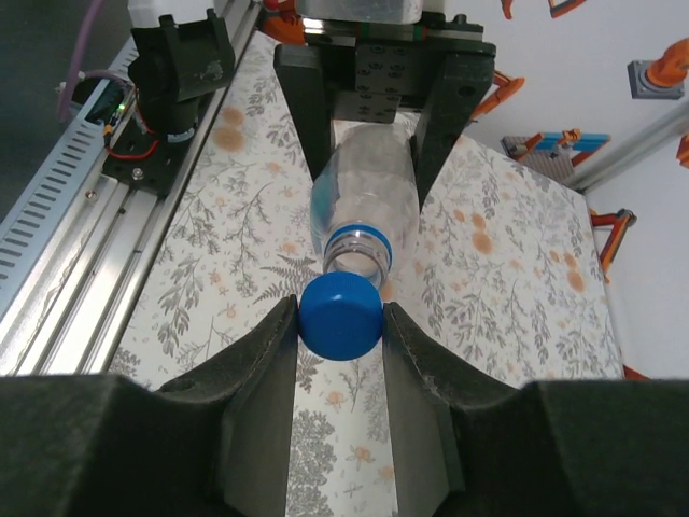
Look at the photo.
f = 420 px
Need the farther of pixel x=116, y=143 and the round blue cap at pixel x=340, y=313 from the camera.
Pixel x=116, y=143
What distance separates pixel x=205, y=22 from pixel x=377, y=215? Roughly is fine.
321 mm
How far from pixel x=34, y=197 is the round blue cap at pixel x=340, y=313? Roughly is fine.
415 mm
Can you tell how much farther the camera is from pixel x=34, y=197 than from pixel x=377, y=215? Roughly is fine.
221 mm
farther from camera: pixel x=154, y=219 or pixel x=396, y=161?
Pixel x=154, y=219
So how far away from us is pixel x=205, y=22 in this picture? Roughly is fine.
393 mm
